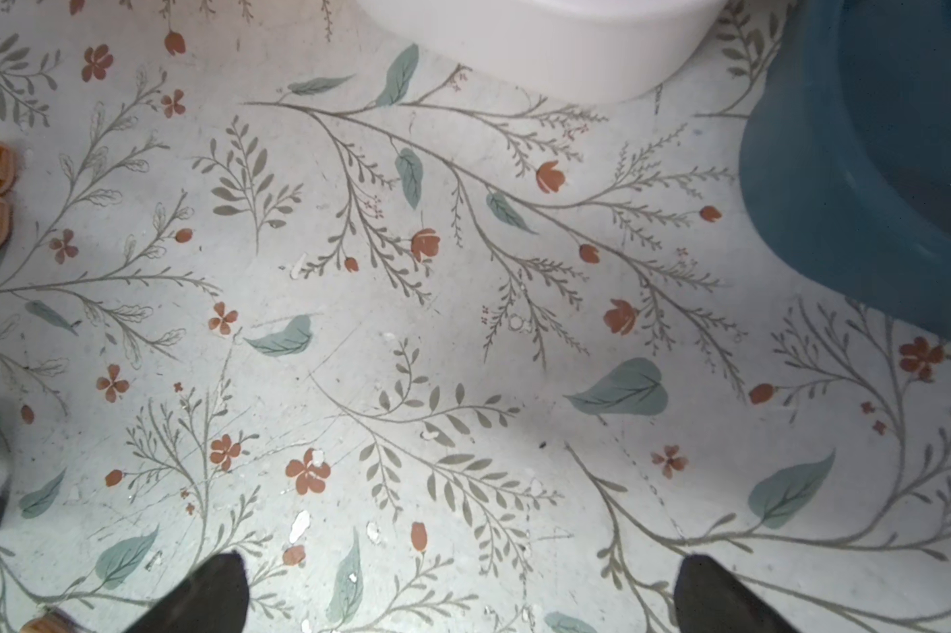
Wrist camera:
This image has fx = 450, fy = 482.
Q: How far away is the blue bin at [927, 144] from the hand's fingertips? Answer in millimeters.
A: 201 mm
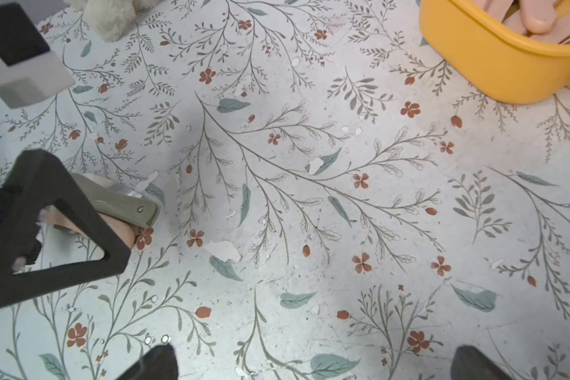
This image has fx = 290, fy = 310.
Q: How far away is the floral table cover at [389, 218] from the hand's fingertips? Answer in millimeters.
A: 148 mm
